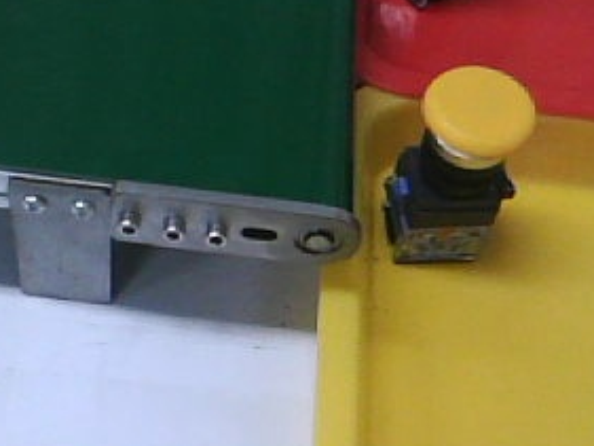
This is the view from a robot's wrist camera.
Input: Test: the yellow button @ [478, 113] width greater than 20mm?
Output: yep
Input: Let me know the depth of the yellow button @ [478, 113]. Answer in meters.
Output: 0.343m
